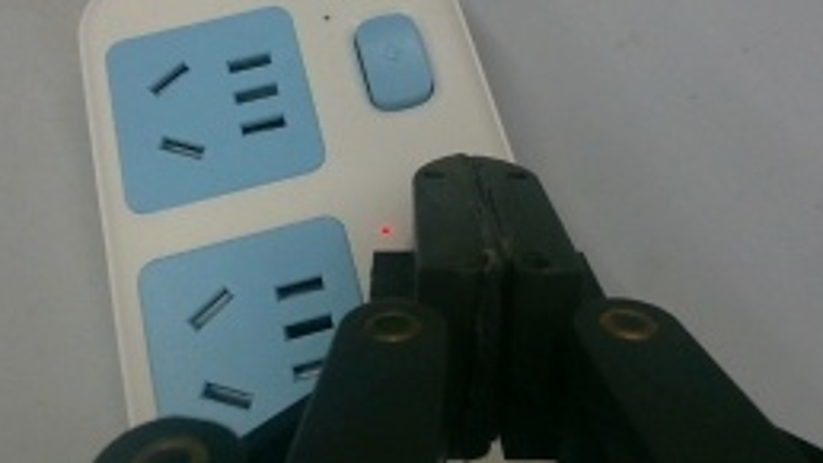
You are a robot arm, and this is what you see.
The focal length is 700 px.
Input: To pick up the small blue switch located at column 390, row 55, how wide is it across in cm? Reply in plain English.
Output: The small blue switch located at column 390, row 55 measures 1.1 centimeters across.
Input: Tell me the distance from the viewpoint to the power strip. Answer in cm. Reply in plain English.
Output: From the look of it, the power strip is 12.2 centimeters from the camera.
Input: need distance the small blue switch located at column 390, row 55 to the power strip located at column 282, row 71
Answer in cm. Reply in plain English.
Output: Straight-line distance, the small blue switch located at column 390, row 55 to the power strip located at column 282, row 71: 1.9 centimeters.
